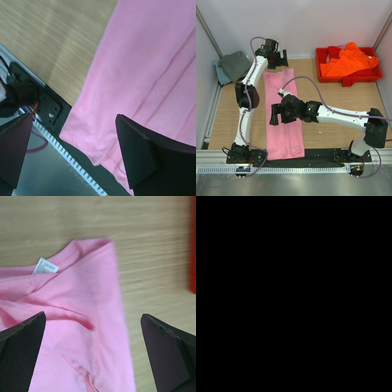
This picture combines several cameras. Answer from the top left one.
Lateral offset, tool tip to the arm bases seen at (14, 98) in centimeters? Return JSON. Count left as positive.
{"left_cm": 12.4}
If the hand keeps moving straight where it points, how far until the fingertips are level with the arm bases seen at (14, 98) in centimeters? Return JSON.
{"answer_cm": 12.7}
